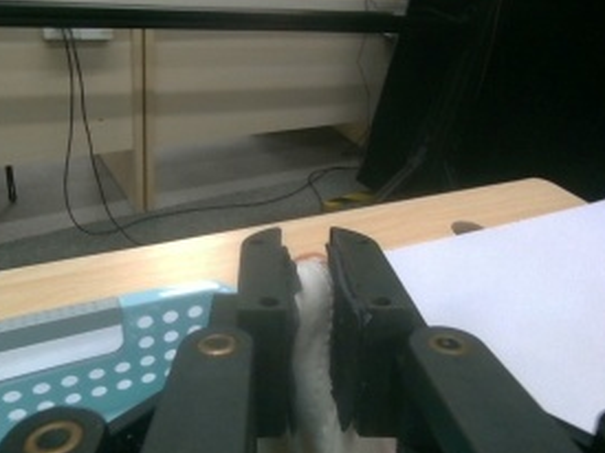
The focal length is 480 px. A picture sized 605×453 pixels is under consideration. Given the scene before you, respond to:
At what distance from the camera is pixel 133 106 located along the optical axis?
1.382m

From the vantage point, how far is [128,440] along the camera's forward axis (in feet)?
0.199

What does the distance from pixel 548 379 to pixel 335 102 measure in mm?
1581

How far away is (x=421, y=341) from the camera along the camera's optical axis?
66 millimetres

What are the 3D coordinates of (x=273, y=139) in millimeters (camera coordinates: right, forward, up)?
(-139, 2241, 405)

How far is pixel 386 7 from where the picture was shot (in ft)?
5.017

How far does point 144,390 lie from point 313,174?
5.831ft

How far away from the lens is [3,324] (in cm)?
22.7

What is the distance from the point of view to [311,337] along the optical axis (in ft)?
0.285

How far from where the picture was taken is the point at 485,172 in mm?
1536

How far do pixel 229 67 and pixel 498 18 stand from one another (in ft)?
2.572

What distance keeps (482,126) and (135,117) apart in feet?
3.463

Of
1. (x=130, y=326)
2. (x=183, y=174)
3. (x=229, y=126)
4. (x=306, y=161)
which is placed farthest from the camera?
(x=306, y=161)

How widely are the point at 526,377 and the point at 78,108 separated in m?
1.261

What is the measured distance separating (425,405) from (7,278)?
1.395 ft

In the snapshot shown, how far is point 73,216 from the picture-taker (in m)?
1.475

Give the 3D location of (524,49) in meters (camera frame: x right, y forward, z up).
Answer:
(0.595, 1.353, 0.478)

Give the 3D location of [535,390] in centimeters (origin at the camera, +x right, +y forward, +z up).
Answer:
(17.7, 37.5, -12.5)

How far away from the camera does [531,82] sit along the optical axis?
135.5 cm

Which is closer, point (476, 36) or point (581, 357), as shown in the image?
point (581, 357)

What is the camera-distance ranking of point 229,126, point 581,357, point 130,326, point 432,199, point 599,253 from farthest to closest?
point 229,126 → point 432,199 → point 599,253 → point 581,357 → point 130,326

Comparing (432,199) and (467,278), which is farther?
(432,199)

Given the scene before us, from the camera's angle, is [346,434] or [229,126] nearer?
[346,434]
